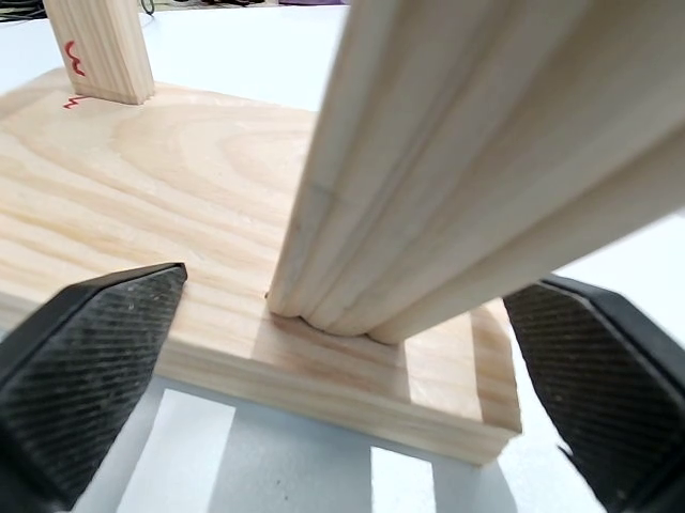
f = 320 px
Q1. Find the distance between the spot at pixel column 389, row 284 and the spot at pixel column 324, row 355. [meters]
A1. 0.031 metres

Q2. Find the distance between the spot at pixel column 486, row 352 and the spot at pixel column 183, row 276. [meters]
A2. 0.089 metres

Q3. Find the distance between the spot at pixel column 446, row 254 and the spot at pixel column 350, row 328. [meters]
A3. 0.037 metres

